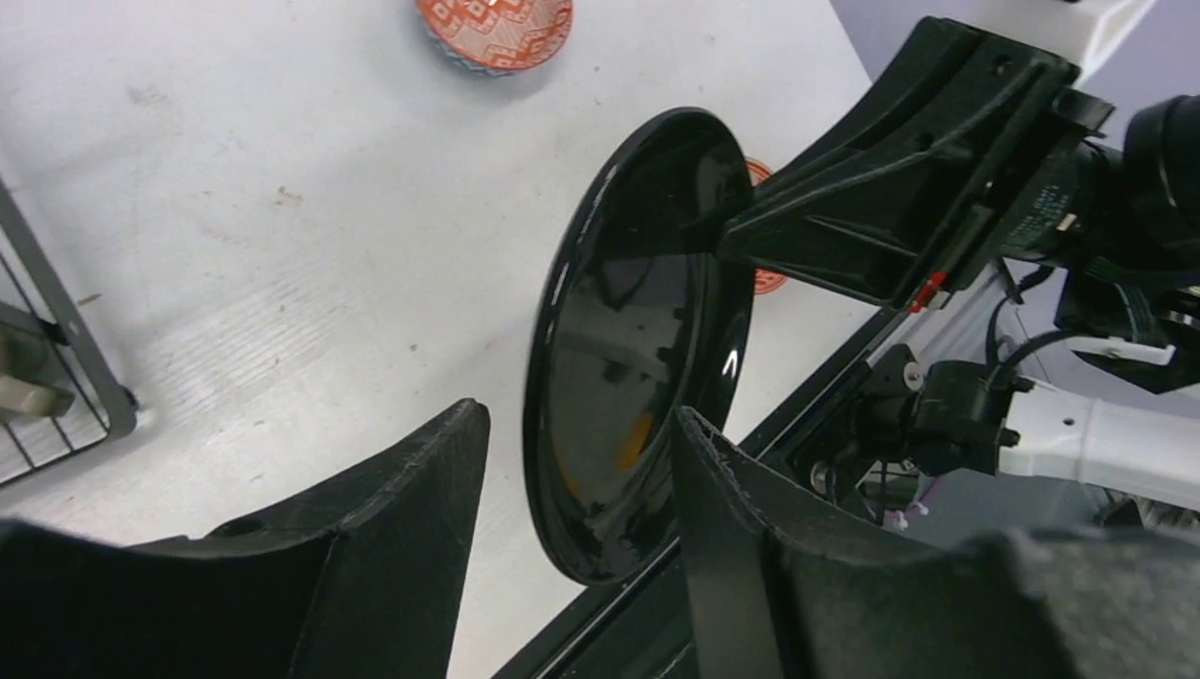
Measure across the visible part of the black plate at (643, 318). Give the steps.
Actual span ~ 14.2 cm
Edge pixels: (586, 583), (689, 109)
Apparent span = sqrt((689 - 586)**2 + (583 - 109)**2) = 485 px
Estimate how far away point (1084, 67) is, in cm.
20.6
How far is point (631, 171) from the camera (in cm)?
15.8
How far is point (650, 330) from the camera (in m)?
0.212
